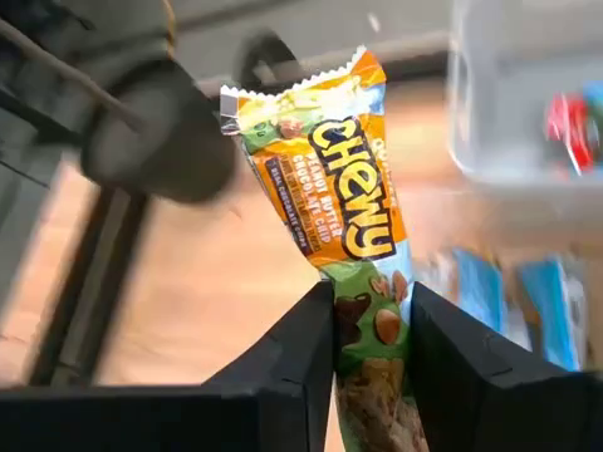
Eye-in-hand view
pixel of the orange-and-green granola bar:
(x=334, y=188)
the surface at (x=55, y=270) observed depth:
460 millimeters
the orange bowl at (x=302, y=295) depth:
not in the image
